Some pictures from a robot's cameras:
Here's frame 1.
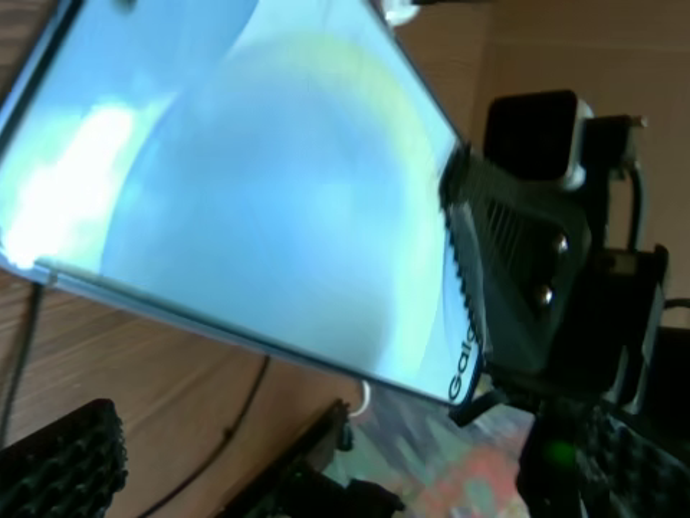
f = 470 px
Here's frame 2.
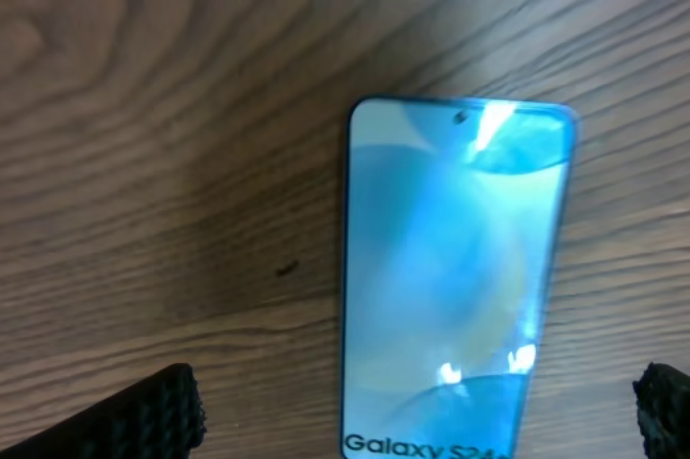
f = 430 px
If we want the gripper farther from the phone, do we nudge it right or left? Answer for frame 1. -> right
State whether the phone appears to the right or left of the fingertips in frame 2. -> right
